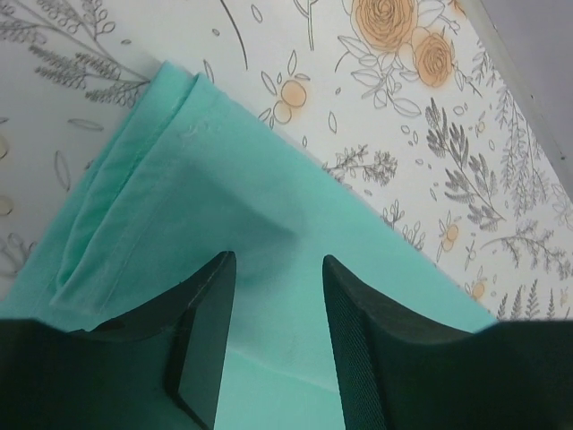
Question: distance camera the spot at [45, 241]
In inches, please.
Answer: About 5.0 in.

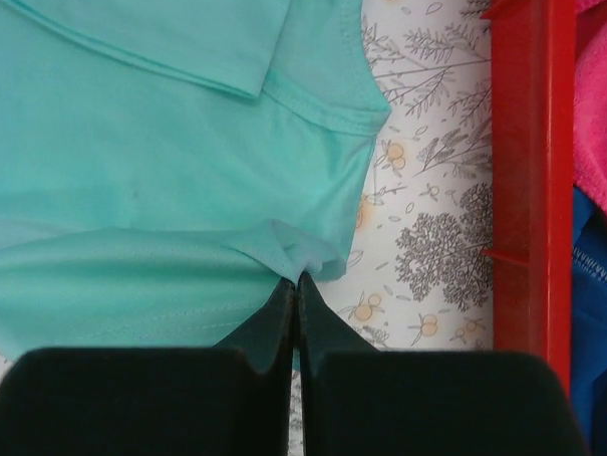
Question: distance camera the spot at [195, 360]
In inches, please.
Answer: About 1.3 in.

